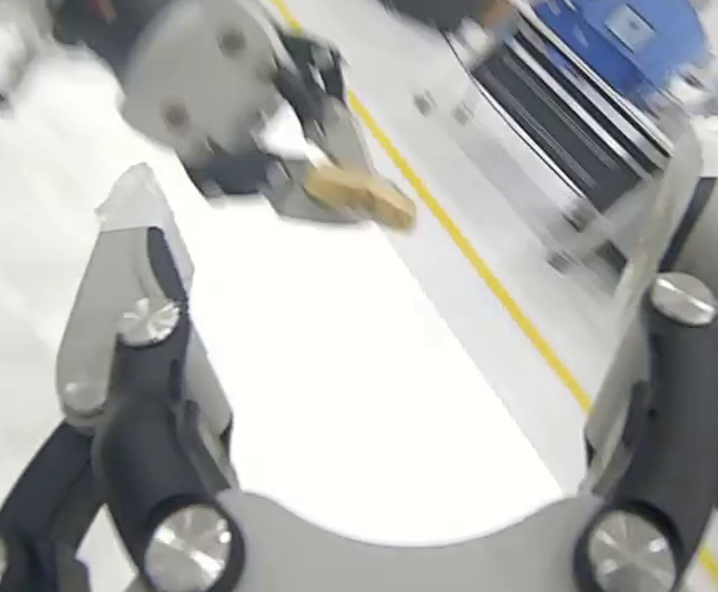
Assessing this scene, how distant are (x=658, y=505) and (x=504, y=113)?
9.252 feet

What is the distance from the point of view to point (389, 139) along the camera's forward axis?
2.42m

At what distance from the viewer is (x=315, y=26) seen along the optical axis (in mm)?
2601

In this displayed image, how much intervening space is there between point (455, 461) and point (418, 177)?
1.95 m

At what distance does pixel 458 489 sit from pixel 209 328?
0.24 meters

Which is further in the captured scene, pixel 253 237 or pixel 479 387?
pixel 479 387

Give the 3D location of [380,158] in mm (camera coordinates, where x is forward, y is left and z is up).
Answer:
(2270, -102, 530)

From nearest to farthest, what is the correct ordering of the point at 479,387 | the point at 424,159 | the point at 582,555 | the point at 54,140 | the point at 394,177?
the point at 582,555 → the point at 54,140 → the point at 479,387 → the point at 394,177 → the point at 424,159

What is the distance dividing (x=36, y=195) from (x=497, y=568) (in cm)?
42.0

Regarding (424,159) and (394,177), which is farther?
(424,159)

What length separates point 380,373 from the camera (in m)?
0.53

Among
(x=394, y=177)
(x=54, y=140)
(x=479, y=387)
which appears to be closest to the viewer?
(x=54, y=140)

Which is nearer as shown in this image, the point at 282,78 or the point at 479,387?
the point at 282,78

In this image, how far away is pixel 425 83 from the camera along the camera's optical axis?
316.0 cm

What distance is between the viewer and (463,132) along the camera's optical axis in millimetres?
3092

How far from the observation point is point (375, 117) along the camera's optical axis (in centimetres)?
244.6

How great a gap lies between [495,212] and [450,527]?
2336 millimetres

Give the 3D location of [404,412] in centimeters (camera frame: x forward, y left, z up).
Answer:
(52.3, -4.2, -9.2)

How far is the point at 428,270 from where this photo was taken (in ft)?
6.63

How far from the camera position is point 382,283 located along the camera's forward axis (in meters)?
0.60

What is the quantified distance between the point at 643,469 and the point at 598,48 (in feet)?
9.41

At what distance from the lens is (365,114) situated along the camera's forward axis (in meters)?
2.39

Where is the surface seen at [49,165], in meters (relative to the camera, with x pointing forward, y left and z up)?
(0.422, 0.219, 0.091)
